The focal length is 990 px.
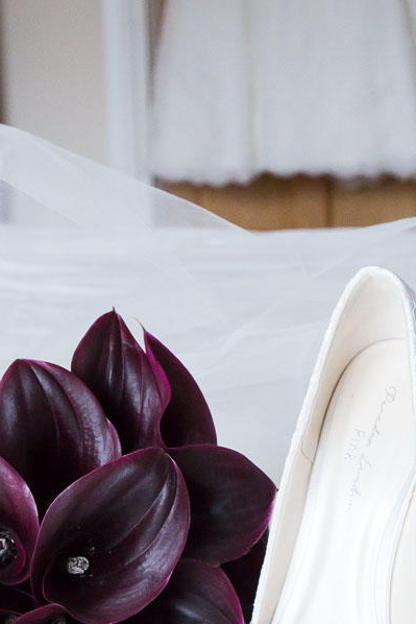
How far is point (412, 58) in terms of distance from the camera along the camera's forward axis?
2580 mm

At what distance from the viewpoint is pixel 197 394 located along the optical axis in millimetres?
483

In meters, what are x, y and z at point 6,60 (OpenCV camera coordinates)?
(-0.60, -0.76, 3.04)

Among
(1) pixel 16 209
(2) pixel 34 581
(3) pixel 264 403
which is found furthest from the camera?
(1) pixel 16 209

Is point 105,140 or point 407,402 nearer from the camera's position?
point 407,402

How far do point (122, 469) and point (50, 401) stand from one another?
59 millimetres

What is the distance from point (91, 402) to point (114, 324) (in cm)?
5

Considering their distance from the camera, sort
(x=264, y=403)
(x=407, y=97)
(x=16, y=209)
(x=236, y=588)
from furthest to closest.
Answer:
(x=407, y=97)
(x=16, y=209)
(x=264, y=403)
(x=236, y=588)

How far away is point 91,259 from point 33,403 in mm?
456

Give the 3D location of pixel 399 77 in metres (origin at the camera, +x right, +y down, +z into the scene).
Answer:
(0.50, -0.61, 2.57)

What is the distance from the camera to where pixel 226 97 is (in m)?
2.68

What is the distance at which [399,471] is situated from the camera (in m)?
0.53

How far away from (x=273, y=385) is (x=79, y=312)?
0.58 feet

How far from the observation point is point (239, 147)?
2.69 meters

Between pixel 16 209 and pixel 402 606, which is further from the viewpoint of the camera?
pixel 16 209

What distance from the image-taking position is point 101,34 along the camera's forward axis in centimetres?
295

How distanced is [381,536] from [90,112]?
2.61 metres

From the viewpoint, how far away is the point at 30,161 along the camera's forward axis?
829mm

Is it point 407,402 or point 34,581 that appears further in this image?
point 407,402

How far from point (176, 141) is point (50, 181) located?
1925 mm

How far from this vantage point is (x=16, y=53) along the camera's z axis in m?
3.02

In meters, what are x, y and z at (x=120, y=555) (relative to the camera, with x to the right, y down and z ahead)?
(-0.03, 0.10, 0.39)

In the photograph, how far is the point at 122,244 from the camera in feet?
2.82
